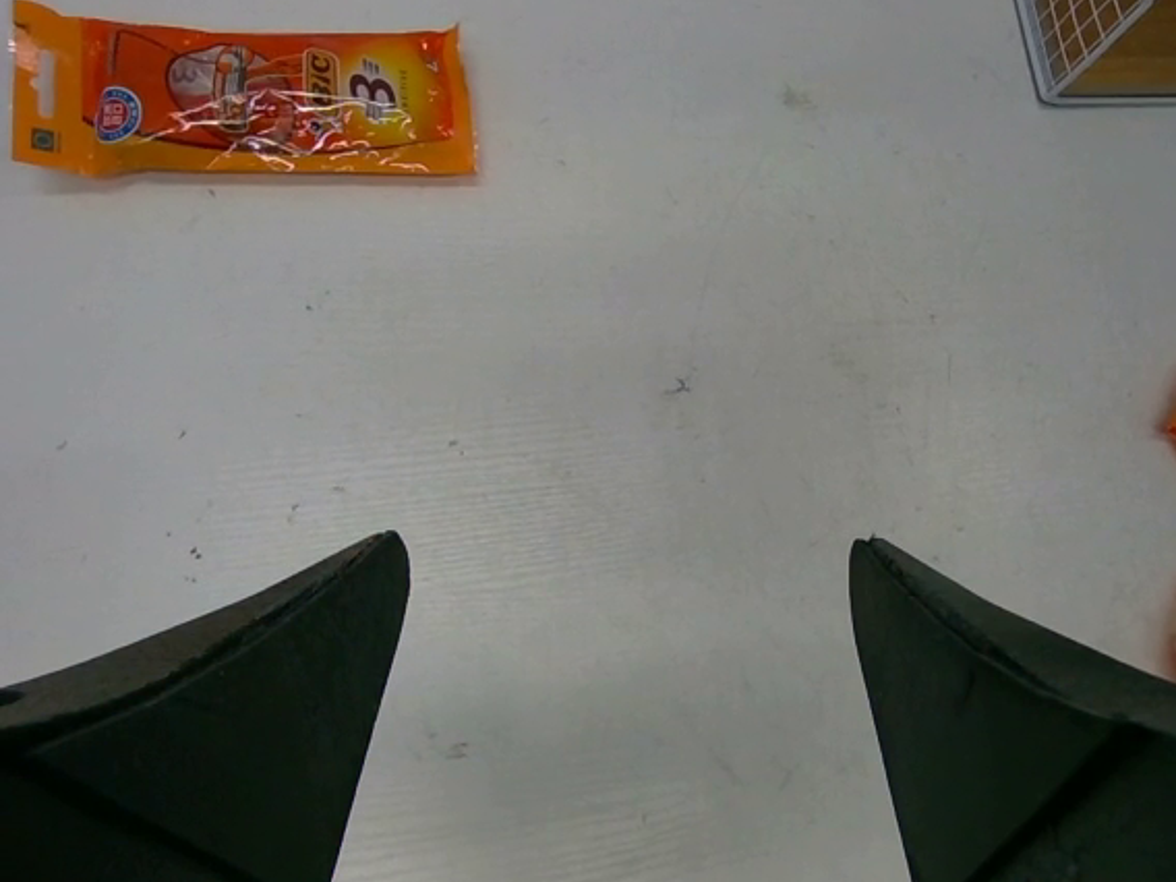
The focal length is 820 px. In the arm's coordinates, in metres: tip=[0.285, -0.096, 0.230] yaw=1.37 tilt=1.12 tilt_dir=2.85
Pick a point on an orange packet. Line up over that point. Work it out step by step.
Orange packet: at (112, 96)
Where the gripper would land: (563, 604)
Error right in the image ≈ -0.200 m
Error up in the image ≈ 0.205 m
Image right, in the arm's axes = (cos(yaw), sin(yaw)) = (cos(1.37), sin(1.37)) = (0.199, 0.980)
Image up, in the arm's axes = (-sin(yaw), cos(yaw)) = (-0.980, 0.199)
Move = error right × image right + error up × image up = -0.200 × (0.199, 0.980) + 0.205 × (-0.980, 0.199) = (-0.241, -0.155) m
Goal = tip + move = (0.285, -0.096) + (-0.241, -0.155) = (0.044, -0.251) m
Length of the move = √((-0.241)² + (-0.155)²) = 0.287 m
Lined up already (within 0.02 m)? 0.287 ≥ 0.02, so no
